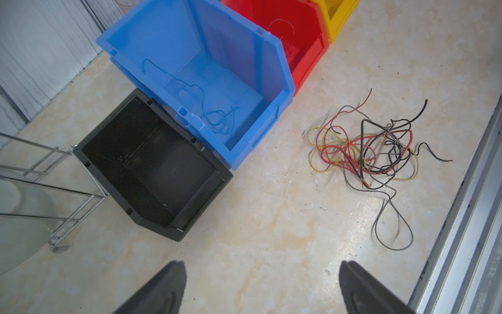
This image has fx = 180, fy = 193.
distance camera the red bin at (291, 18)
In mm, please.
It's about 307 millimeters away.

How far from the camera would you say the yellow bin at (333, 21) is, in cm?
It's about 31.3 centimeters away.

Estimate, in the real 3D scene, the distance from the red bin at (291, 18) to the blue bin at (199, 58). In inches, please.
The distance is about 7.3 inches.

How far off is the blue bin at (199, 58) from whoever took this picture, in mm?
Roughly 352 millimeters.

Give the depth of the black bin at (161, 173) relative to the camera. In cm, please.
About 29.8 centimeters from the camera.

